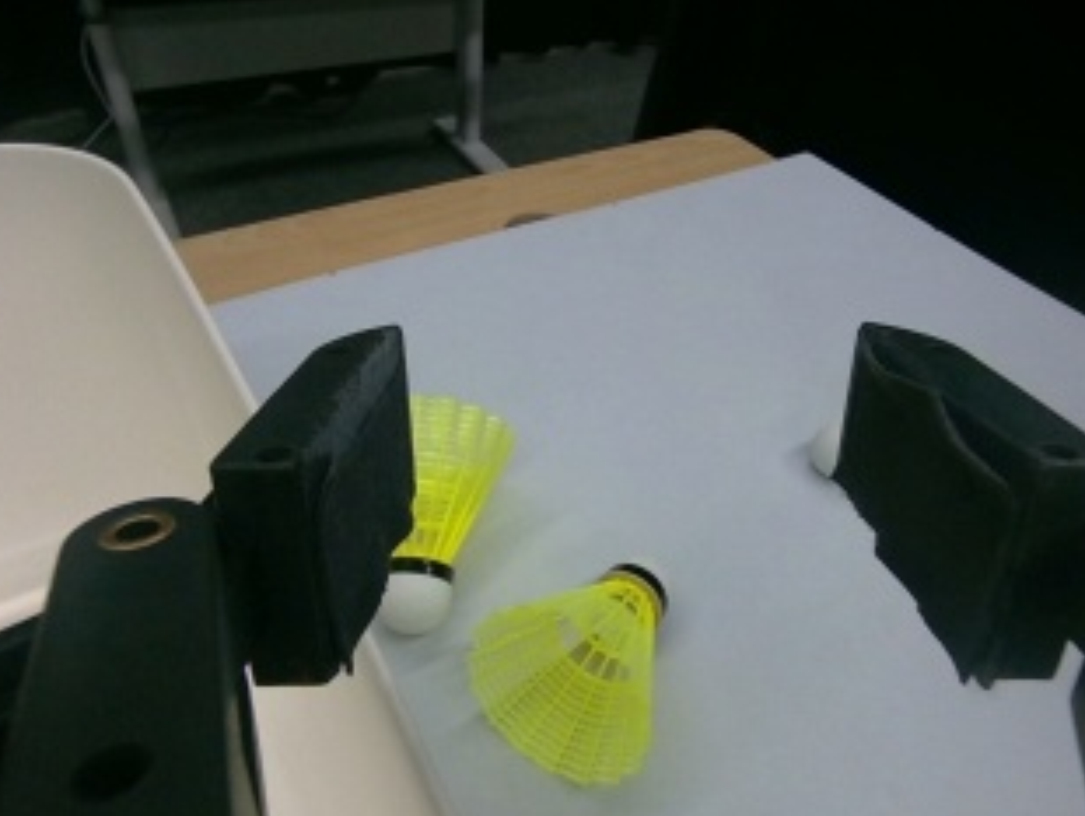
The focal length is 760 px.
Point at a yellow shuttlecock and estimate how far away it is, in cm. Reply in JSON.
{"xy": [565, 646], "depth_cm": 24.8}
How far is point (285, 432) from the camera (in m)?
0.077
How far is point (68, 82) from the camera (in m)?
1.373
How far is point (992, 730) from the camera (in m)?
0.279
